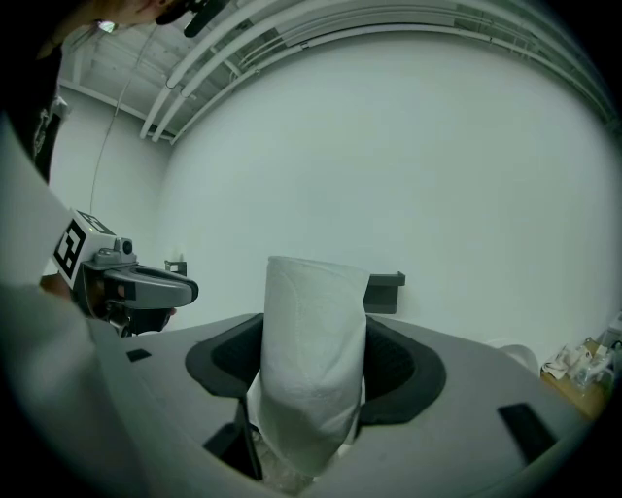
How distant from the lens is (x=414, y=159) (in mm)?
351

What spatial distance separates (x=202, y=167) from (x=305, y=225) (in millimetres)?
965

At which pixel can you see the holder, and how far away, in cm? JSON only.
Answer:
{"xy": [385, 290], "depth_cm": 35.5}

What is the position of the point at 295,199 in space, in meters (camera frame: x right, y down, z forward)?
(-0.053, -0.158, 0.498)

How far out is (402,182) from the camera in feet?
1.20

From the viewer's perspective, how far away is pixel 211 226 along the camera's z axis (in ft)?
2.30

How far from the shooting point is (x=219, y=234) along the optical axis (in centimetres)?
66.3

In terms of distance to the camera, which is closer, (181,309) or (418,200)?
(418,200)

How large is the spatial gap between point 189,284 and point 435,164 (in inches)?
24.17

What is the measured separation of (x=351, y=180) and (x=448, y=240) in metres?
0.33

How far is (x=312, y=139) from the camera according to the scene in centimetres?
49.1

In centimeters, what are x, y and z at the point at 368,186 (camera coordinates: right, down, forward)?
(17.1, -17.6, 40.4)

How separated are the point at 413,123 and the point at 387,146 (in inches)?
5.81

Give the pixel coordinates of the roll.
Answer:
(314, 351)

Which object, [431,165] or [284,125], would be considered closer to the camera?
[431,165]

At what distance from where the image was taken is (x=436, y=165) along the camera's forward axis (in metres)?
0.32

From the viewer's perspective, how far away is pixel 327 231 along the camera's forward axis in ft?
1.46

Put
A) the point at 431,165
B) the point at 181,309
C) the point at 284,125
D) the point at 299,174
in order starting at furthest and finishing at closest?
the point at 181,309, the point at 284,125, the point at 299,174, the point at 431,165

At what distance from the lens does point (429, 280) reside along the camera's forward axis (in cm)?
32.2
